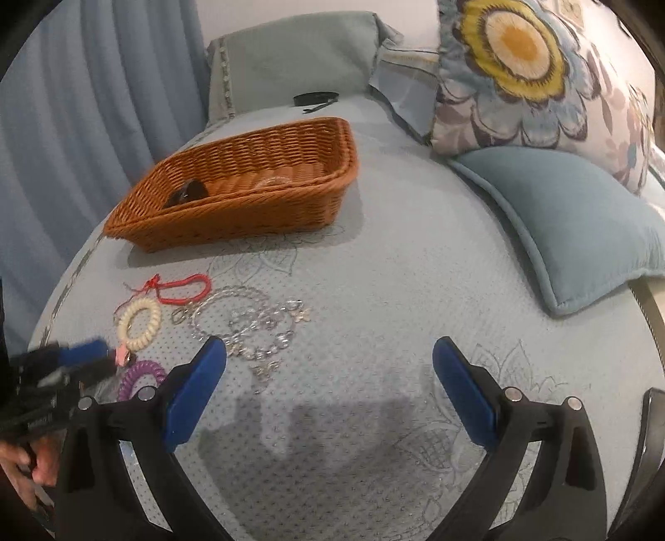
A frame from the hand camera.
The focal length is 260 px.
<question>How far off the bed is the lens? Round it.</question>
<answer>roughly 6 in</answer>
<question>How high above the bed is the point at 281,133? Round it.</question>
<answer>roughly 2 in</answer>
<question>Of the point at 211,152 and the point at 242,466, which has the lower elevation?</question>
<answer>the point at 242,466</answer>
